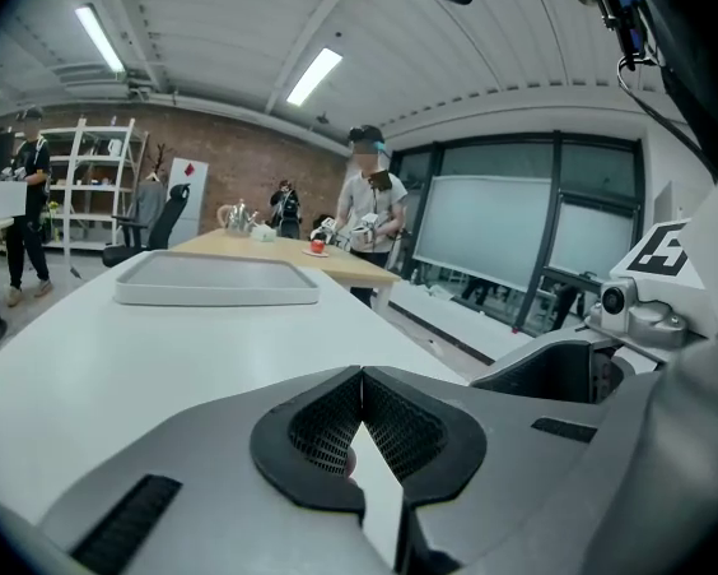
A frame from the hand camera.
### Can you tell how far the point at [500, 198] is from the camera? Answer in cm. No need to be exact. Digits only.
183

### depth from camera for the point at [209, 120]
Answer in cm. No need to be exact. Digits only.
201

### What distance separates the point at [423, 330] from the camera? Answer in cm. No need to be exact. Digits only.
229

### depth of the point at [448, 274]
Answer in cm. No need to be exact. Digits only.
245

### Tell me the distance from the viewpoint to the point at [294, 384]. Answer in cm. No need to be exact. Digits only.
8

